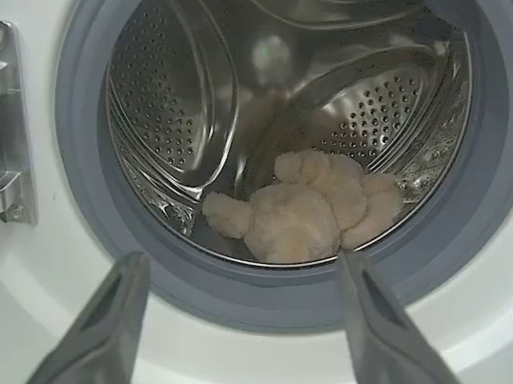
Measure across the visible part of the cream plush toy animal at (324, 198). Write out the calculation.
Actual span ≈ 26.0 cm
Edge pixels: (221, 233), (392, 176)
Span in the image = √((392 - 221)² + (233 - 176)²) = 180 px
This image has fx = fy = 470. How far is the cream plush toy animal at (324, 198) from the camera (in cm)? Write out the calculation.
Depth = focal length × actual span / span in the image = 470 × 26.0 / 180 = 67.9 cm
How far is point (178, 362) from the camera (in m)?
0.432
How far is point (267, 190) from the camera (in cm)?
64.9
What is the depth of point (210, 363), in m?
0.433
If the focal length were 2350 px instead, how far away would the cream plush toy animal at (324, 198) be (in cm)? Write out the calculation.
Depth = focal length × actual span / span in the image = 2350 × 26.0 / 180 = 339.4 cm
